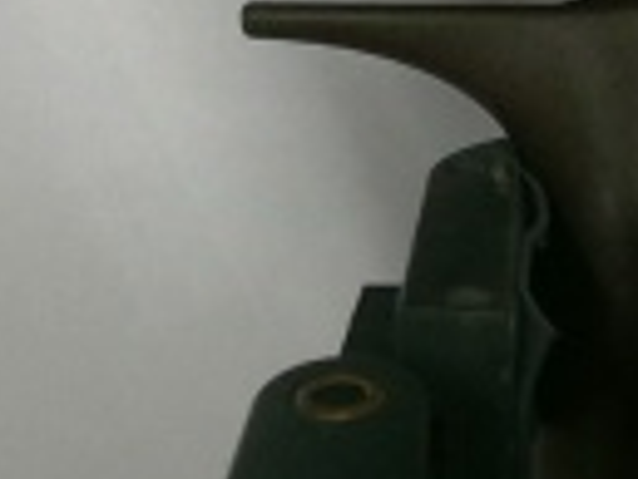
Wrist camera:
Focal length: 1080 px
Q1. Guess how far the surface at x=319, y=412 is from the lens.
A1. About 2.8 inches.

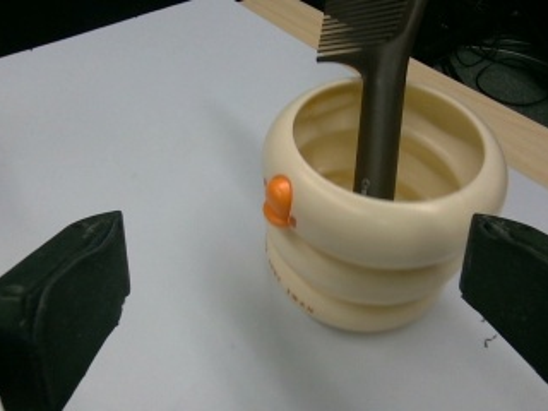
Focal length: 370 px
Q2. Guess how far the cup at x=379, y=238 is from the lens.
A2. About 5.3 inches.

